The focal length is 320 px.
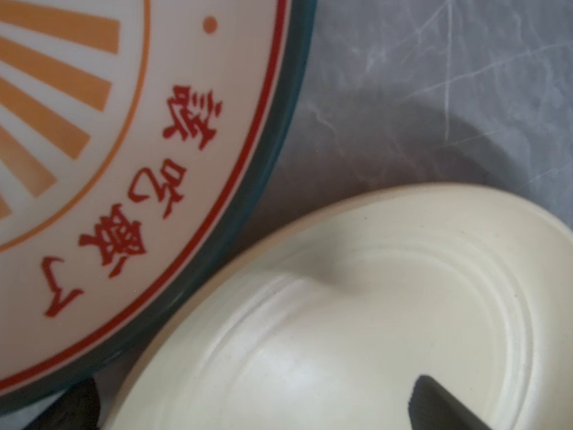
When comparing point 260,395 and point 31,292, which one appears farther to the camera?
point 260,395

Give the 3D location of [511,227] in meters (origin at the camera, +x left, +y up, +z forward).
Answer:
(-0.074, -0.004, 0.115)

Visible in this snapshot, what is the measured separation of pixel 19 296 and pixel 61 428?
33 mm

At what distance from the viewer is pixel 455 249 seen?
0.121m

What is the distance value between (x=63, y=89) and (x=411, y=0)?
104 mm

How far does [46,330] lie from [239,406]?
71 millimetres

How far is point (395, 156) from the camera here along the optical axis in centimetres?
11.7

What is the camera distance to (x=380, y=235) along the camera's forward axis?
0.108 metres

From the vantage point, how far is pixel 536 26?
12.2 cm

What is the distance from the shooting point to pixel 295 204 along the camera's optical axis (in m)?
0.109

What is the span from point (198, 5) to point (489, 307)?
14.7cm

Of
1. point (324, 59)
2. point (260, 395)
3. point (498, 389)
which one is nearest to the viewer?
point (324, 59)

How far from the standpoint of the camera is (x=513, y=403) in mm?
162

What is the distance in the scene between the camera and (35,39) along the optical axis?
0.072 metres

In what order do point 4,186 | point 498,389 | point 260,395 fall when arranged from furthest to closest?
point 498,389 → point 260,395 → point 4,186

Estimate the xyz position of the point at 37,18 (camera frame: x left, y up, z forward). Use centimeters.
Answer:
(6.0, 4.4, 7.2)

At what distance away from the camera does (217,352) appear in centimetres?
10.7

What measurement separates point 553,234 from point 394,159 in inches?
2.20

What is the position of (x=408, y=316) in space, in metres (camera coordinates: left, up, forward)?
(-0.047, -0.037, 0.131)

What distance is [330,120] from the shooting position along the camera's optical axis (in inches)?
4.15

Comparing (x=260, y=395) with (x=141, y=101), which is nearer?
(x=141, y=101)

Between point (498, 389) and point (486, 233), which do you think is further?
point (498, 389)

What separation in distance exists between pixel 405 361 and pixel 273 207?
8.5 centimetres
